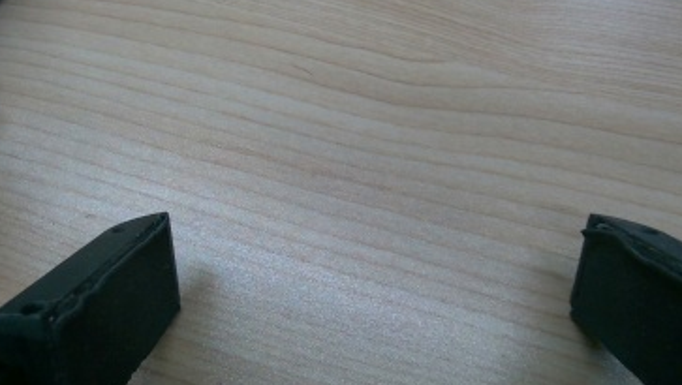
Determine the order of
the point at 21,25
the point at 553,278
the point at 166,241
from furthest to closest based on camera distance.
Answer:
the point at 21,25 > the point at 553,278 > the point at 166,241

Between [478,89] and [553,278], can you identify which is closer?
[553,278]

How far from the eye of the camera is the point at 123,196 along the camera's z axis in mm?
109

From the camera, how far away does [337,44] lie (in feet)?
0.441

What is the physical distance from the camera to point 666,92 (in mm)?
125

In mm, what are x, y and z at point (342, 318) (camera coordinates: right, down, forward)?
(0, 29, 94)

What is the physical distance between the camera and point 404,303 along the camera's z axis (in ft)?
0.314

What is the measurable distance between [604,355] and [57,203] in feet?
0.459

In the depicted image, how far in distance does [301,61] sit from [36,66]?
0.280 feet

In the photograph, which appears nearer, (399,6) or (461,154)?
(461,154)

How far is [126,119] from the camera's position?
121mm

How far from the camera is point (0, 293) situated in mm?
97

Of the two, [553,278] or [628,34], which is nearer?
[553,278]

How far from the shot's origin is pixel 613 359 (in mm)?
90

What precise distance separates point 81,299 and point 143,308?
0.050 ft

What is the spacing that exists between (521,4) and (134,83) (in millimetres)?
132

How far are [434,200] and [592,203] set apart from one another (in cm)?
4.2

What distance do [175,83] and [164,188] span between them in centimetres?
3.7

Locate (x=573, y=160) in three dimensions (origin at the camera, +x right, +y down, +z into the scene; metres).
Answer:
(0.065, -0.009, 0.114)

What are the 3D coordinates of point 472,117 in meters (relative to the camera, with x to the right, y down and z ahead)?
(0.039, -0.022, 0.121)

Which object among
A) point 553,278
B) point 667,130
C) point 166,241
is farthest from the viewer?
point 667,130

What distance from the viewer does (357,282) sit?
0.098 m

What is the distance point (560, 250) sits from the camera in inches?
4.01
